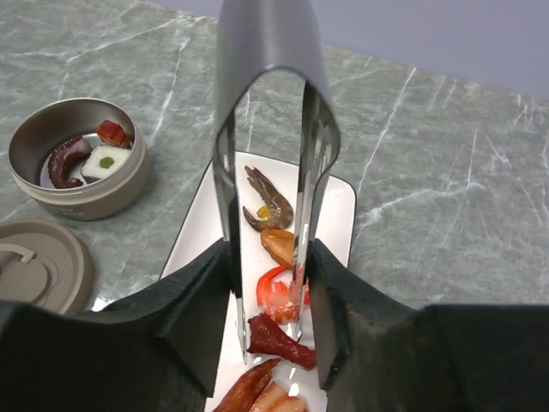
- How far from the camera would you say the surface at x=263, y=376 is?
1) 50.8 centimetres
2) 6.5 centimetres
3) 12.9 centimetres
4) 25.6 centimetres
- 4
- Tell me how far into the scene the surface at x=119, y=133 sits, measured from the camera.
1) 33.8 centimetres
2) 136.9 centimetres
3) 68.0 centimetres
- 1
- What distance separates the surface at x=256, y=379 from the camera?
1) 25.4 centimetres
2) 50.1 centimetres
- 1
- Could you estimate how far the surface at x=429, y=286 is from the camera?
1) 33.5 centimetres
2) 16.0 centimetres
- 1
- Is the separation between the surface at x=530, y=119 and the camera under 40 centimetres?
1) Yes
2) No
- 2
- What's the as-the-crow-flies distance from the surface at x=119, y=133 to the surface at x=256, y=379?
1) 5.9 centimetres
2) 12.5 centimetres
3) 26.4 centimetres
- 3
